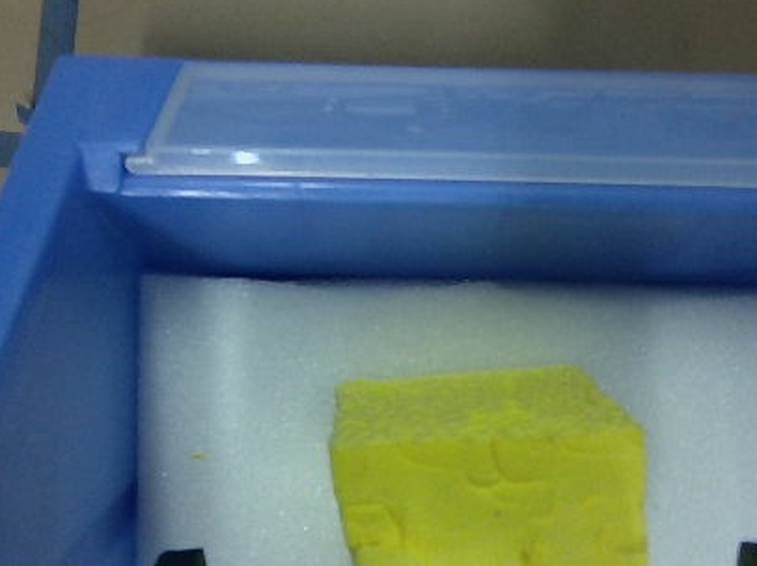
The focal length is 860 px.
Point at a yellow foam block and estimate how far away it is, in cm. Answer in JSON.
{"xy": [491, 488], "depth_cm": 15.6}
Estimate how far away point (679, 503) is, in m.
0.217
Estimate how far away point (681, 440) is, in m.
0.217
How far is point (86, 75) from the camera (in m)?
0.192
